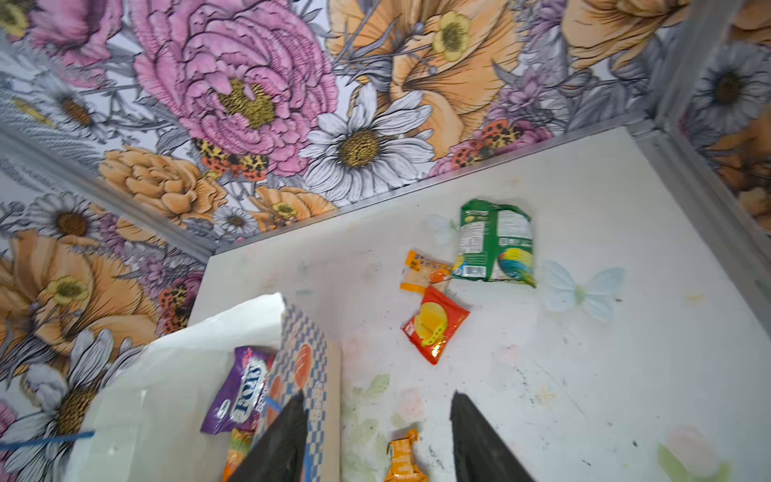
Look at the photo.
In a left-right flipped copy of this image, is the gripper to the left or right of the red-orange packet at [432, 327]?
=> Right
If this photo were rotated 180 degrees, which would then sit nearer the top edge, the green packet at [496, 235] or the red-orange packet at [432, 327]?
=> The red-orange packet
